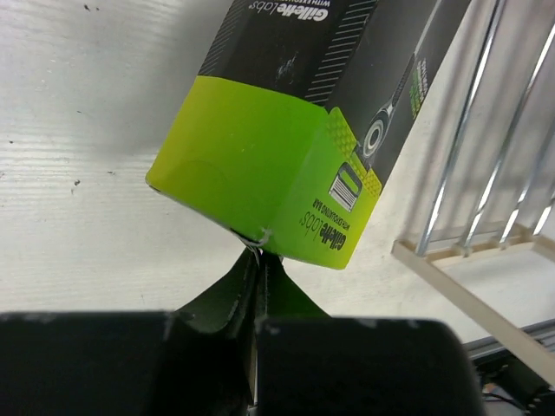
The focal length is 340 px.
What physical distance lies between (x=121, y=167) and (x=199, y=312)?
150 millimetres

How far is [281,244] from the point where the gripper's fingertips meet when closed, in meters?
0.039

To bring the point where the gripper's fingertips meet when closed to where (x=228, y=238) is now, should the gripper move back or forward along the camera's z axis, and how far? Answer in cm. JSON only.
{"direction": "forward", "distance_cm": 10.1}

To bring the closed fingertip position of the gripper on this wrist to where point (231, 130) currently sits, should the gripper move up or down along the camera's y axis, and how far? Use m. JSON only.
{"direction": "up", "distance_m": 0.043}

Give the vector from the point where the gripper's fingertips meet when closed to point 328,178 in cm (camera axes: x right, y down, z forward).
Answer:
(2.3, -2.9, -3.1)

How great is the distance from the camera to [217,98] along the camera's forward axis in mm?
114

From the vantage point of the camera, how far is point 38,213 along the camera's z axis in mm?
192

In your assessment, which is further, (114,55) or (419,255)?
(419,255)

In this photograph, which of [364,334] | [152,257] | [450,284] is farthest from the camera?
[450,284]

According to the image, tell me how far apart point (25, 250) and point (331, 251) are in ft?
0.587

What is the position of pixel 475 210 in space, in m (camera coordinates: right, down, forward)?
(0.189, -0.002, 0.319)

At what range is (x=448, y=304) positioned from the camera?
429mm

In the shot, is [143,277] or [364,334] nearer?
[364,334]

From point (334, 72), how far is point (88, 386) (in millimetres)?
101

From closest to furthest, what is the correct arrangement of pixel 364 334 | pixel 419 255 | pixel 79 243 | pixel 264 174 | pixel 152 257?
pixel 364 334, pixel 264 174, pixel 79 243, pixel 152 257, pixel 419 255

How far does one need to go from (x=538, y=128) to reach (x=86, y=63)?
1.301 ft

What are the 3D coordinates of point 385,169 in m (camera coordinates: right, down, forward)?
(0.050, -0.019, 0.154)

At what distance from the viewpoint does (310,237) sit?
0.408ft

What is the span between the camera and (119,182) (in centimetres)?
20.2

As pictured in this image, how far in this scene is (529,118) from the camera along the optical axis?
0.324 m

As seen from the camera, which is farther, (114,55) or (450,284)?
(450,284)

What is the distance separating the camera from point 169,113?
7.70 inches

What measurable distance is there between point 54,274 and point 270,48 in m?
0.193

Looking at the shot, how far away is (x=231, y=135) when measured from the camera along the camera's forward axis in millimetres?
110

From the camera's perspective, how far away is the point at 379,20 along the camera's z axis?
108mm

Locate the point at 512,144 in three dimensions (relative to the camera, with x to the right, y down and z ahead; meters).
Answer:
(0.233, -0.067, 0.333)

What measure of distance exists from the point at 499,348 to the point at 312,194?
60.7 cm
